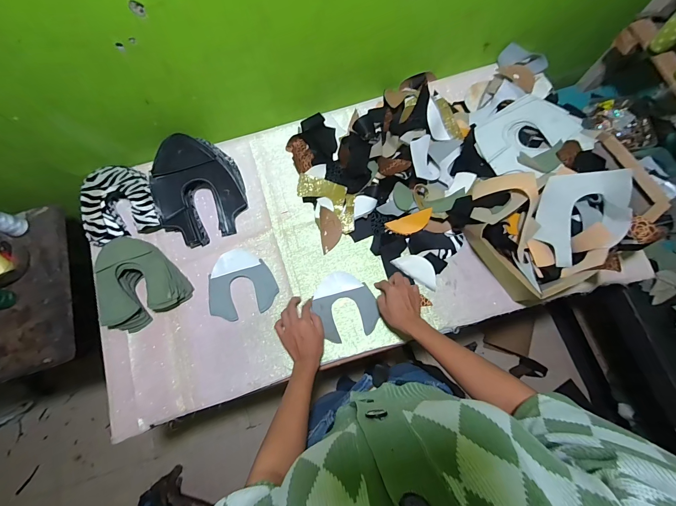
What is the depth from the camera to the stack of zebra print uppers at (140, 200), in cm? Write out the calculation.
Edge pixels: (80, 213), (151, 193)
True span parallel to the image plane ≈ 17.0 cm
Apparent span = √((151 - 80)² + (213 - 193)²) = 74 px
Focal length ≈ 310 px
Depth = focal length · true span / apparent span = 310 · 17.0 / 74 = 71.2 cm
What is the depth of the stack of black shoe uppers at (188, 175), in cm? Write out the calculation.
Edge pixels: (190, 136), (190, 248)
True span parallel to the image plane ≈ 25.6 cm
Apparent span = 248 - 136 = 112 px
Depth = focal length · true span / apparent span = 310 · 25.6 / 112 = 70.9 cm
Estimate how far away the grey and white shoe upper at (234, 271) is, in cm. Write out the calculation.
Edge pixels: (236, 248), (236, 320)
True span parallel to the image plane ≈ 16.2 cm
Apparent span = 320 - 248 = 72 px
Depth = focal length · true span / apparent span = 310 · 16.2 / 72 = 69.8 cm
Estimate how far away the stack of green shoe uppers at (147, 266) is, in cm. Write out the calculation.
Edge pixels: (95, 288), (194, 288)
True span parallel to the image plane ≈ 21.5 cm
Apparent span = 194 - 95 = 99 px
Depth = focal length · true span / apparent span = 310 · 21.5 / 99 = 67.3 cm
